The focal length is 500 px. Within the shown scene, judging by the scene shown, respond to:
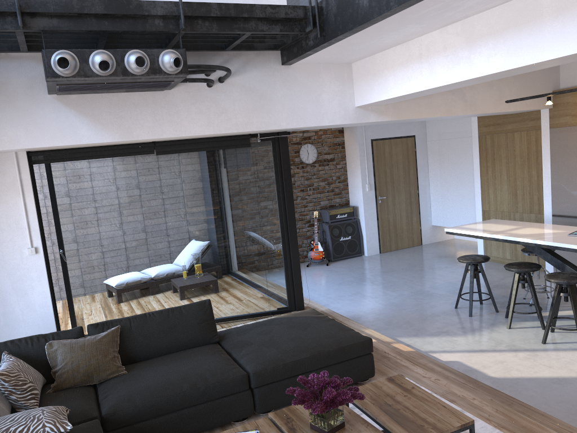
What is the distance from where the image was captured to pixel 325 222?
922cm

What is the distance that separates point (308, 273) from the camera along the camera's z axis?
27.6 feet

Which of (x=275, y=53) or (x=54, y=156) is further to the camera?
(x=275, y=53)

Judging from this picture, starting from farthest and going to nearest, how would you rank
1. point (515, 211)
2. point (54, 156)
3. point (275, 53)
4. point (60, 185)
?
1. point (515, 211)
2. point (60, 185)
3. point (275, 53)
4. point (54, 156)

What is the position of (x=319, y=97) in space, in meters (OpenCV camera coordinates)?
(0.31, -1.30, 5.10)

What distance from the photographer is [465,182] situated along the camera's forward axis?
8.87 m

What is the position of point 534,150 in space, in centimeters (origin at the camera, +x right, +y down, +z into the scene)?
(338, -101, 688)

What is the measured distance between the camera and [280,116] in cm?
494

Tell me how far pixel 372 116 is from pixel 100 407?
12.6 ft

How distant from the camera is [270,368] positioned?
3.49 metres

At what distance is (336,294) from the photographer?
276 inches

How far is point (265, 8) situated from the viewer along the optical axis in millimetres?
4025

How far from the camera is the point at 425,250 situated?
9295 millimetres

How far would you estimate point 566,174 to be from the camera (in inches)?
256

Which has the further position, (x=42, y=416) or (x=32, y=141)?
(x=32, y=141)

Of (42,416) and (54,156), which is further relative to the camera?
(54,156)

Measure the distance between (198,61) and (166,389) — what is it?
9.41ft

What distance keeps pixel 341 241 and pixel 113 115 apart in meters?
5.56

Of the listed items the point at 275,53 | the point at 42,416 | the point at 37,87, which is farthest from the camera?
the point at 275,53

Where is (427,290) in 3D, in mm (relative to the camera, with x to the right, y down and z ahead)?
(1876, 897, 6749)

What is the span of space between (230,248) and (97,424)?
288 cm

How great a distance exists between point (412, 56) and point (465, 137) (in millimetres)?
4786

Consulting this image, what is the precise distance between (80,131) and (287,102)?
76.5 inches
